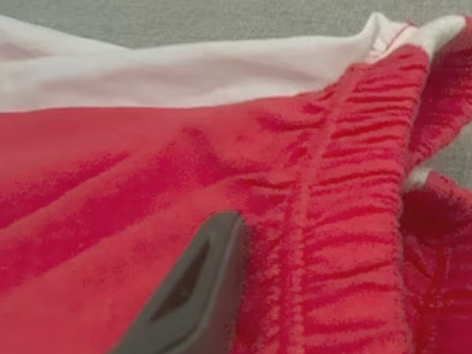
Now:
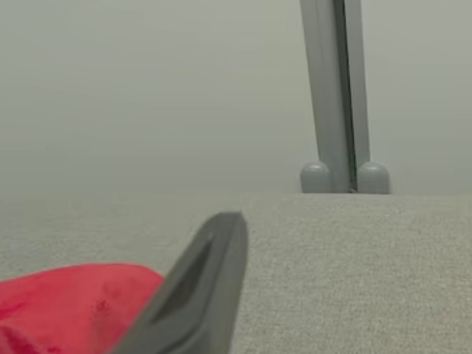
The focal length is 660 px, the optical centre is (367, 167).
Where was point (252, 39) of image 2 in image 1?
out of view
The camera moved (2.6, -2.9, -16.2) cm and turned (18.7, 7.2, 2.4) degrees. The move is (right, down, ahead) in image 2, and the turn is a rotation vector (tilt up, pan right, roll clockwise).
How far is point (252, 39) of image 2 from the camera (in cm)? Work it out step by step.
Same point in image 1: out of view, so can't triangulate
Depth by eye: about 77.5 cm
